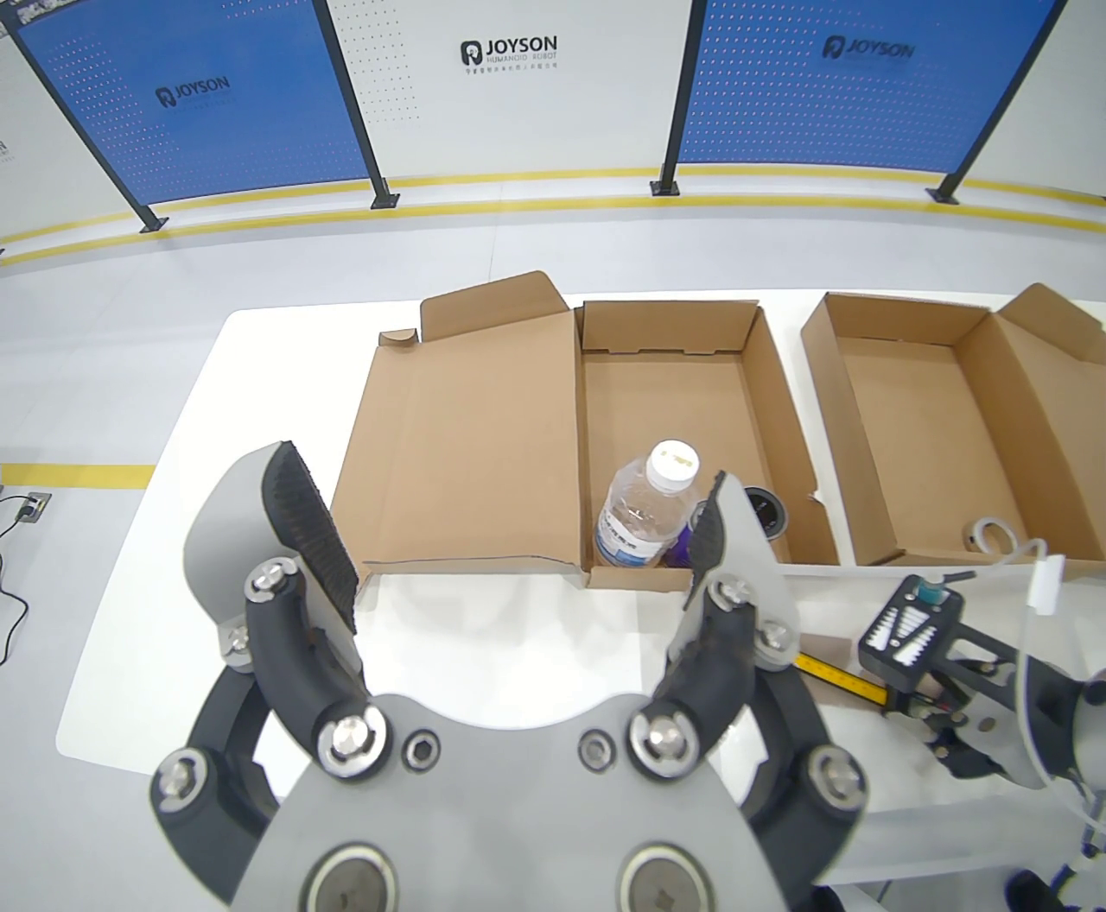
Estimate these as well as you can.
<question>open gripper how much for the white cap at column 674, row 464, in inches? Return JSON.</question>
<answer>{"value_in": 1.2}</answer>
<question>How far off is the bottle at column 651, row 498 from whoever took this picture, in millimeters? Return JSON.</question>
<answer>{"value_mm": 285}</answer>
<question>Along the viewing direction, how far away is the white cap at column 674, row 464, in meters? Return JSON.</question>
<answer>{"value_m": 0.262}</answer>
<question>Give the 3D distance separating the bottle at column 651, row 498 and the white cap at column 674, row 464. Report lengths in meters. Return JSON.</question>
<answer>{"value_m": 0.035}</answer>
